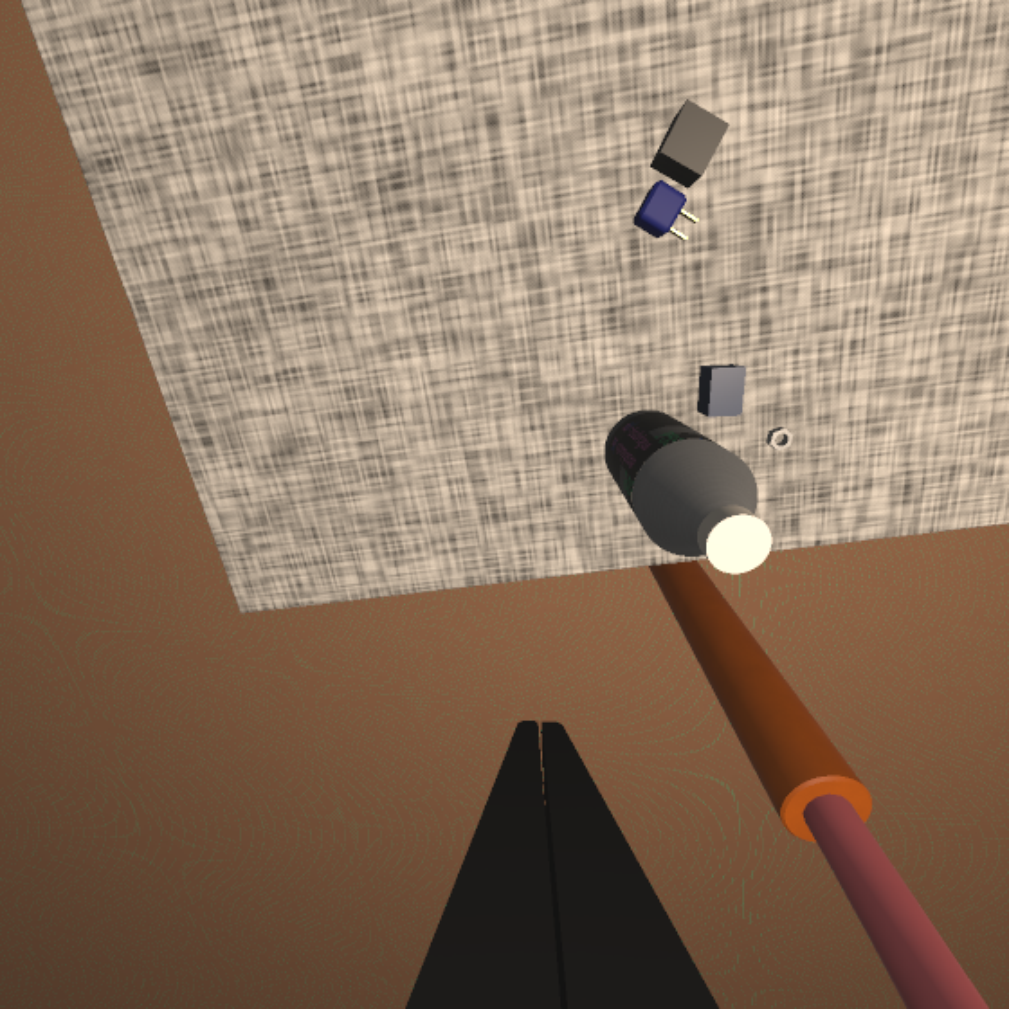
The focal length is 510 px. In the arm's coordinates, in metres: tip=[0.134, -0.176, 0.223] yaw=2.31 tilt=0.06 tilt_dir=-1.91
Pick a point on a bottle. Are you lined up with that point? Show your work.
Bottle: pixel (687, 490)
Going straight down, the gripper lands at: (529, 451)
Gap right in the picture ≈ 0.081 m
Gap up in the picture ≈ 0.018 m (measured parallel to the ground, though from here the point appears below the landing spot)
Picture right, in the arm's axes = (cos(yaw), sin(yaw)) = (cos(2.31), sin(2.31)) = (-0.674, 0.739)
Picture up, in the arm's axes = (-sin(yaw), cos(yaw)) = (-0.739, -0.674)
Move = gap right × picture right + gap up × picture up = 0.081 × (-0.674, 0.739) + 0.018 × (-0.739, -0.674) = (-0.068, 0.048) m
New position = tip + move = (0.134, -0.176) + (-0.068, 0.048) = (0.066, -0.128) m
Length of the move = √((-0.068)² + 0.048²) = 0.083 m
Lined up (within 0.02 m)? 0.083 ≥ 0.02, so no
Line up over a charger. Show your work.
Charger: pixel (662, 211)
Going straight down, the gripper lands at: (529, 451)
Gap right in the picture ≈ 0.083 m
Gap up in the picture ≈ 0.173 m
Picture right, in the arm's axes = (cos(yaw), sin(yaw)) = (cos(2.31), sin(2.31)) = (-0.674, 0.739)
Picture up, in the arm's axes = (-sin(yaw), cos(yaw)) = (-0.739, -0.674)
Move = gap right × picture right + gap up × picture up = 0.083 × (-0.674, 0.739) + 0.173 × (-0.739, -0.674) = (-0.184, -0.055) m
New position = tip + move = (0.134, -0.176) + (-0.184, -0.055) = (-0.050, -0.231) m
Length of the move = √((-0.184)² + (-0.055)²) = 0.192 m
Lined up before moving (within 0.02 m)? 0.192 ≥ 0.02, so no
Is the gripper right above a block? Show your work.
Block: pixel (721, 390)
Going straight down, the gripper lands at: (529, 451)
Gap right in the picture ≈ 0.141 m
Gap up in the picture ≈ 0.057 m
Picture right, in the arm's axes = (cos(yaw), sin(yaw)) = (cos(2.31), sin(2.31)) = (-0.674, 0.739)
Picture up, in the arm's axes = (-sin(yaw), cos(yaw)) = (-0.739, -0.674)
Move = gap right × picture right + gap up × picture up = 0.141 × (-0.674, 0.739) + 0.057 × (-0.739, -0.674) = (-0.137, 0.066) m
New position = tip + move = (0.134, -0.176) + (-0.137, 0.066) = (-0.003, -0.110) m
Length of the move = √((-0.137)² + 0.066²) = 0.152 m
Lined up (within 0.02 m)? 0.152 ≥ 0.02, so no
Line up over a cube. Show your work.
Cube: pixel (689, 145)
Going straight down, the gripper lands at: (529, 451)
Gap right in the picture ≈ 0.095 m
Gap up in the picture ≈ 0.211 m
Picture right, in the arm's axes = (cos(yaw), sin(yaw)) = (cos(2.31), sin(2.31)) = (-0.674, 0.739)
Picture up, in the arm's axes = (-sin(yaw), cos(yaw)) = (-0.739, -0.674)
Move = gap right × picture right + gap up × picture up = 0.095 × (-0.674, 0.739) + 0.211 × (-0.739, -0.674) = (-0.220, -0.072) m
New position = tip + move = (0.134, -0.176) + (-0.220, -0.072) = (-0.086, -0.248) m
Length of the move = √((-0.220)² + (-0.072)²) = 0.231 m
Lined up before moving (within 0.02 m)? 0.231 ≥ 0.02, so no
